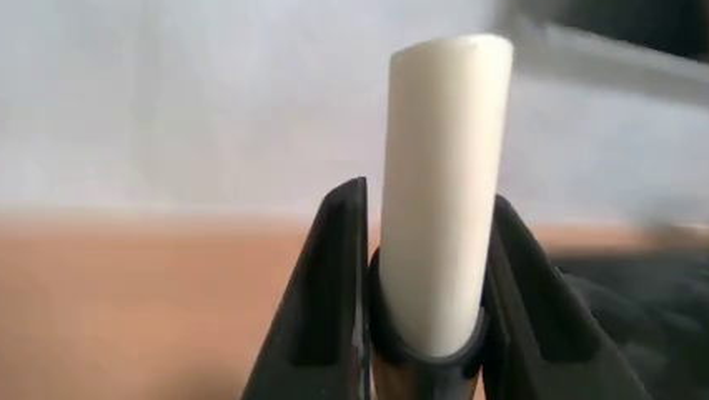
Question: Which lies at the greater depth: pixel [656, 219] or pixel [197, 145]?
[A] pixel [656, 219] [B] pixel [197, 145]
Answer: A

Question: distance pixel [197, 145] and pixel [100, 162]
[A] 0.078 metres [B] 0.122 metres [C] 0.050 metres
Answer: B

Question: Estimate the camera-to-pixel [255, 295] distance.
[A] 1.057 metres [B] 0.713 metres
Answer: B

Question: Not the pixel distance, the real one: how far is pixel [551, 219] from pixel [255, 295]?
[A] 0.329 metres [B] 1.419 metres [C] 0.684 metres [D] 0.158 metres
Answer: C

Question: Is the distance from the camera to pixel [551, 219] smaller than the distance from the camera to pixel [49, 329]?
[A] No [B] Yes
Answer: A

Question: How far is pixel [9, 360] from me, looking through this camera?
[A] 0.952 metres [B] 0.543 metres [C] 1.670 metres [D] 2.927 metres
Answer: B

